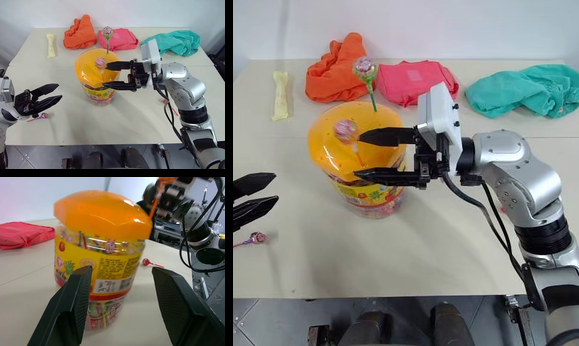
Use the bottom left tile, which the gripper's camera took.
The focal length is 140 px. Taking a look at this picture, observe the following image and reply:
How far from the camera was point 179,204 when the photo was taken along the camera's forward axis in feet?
0.841

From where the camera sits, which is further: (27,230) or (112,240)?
(27,230)

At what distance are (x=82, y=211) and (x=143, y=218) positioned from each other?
7.0 cm

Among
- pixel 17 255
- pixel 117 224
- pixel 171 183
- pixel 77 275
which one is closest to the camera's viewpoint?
pixel 77 275

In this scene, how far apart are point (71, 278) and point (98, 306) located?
0.131m

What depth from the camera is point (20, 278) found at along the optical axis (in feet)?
0.988

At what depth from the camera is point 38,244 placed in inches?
18.30

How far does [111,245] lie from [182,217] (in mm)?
214

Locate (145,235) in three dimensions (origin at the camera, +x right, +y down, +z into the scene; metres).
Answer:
(0.041, -0.033, 0.173)

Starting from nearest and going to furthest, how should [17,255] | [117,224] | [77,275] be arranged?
[77,275] → [117,224] → [17,255]

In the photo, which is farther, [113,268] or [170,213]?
[170,213]

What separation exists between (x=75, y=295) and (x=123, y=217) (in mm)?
110

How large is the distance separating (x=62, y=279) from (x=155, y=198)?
0.212m

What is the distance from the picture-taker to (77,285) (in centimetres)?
6.9

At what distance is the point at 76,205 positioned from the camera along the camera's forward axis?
15.4 centimetres

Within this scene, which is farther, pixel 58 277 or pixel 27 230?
pixel 27 230

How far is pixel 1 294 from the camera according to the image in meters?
0.255

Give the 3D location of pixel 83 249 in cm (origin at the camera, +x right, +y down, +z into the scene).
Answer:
(-3.1, -1.4, 15.3)

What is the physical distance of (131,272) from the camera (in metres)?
0.189

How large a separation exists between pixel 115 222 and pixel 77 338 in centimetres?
11.2

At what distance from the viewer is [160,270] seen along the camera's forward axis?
8.9 cm

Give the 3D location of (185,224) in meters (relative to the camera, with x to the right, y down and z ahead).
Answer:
(0.171, -0.089, 0.320)

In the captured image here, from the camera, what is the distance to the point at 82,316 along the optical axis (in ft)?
0.234
